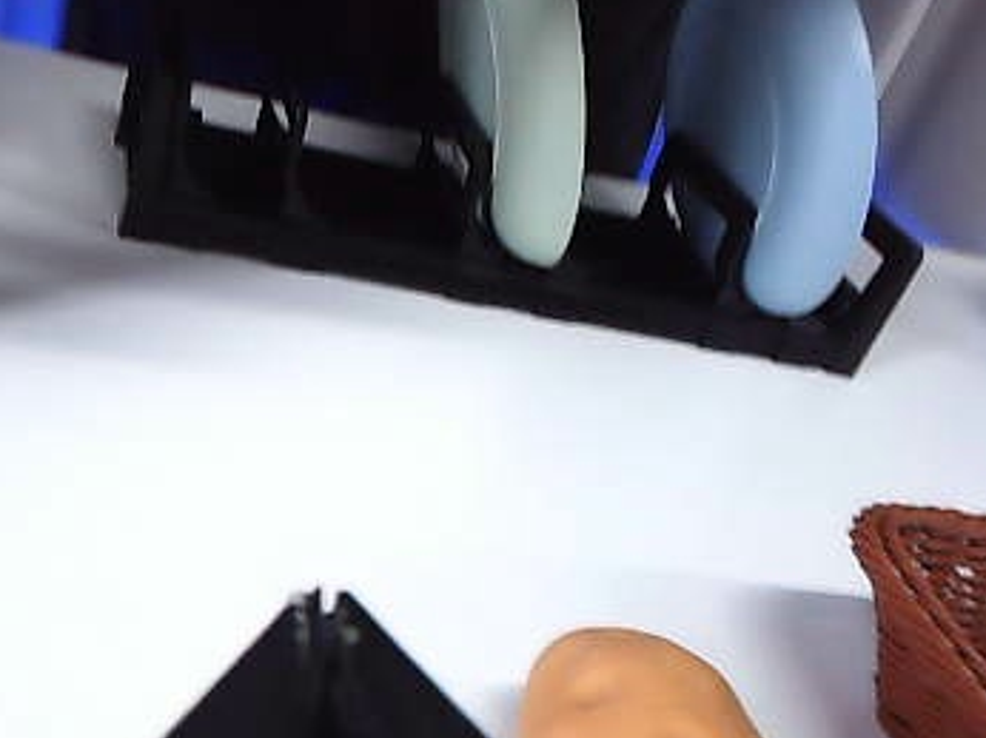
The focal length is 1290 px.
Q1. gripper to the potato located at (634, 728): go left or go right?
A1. Right

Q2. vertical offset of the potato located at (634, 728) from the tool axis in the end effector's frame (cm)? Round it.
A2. 12 cm down

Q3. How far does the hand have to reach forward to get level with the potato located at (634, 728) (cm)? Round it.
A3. 15 cm

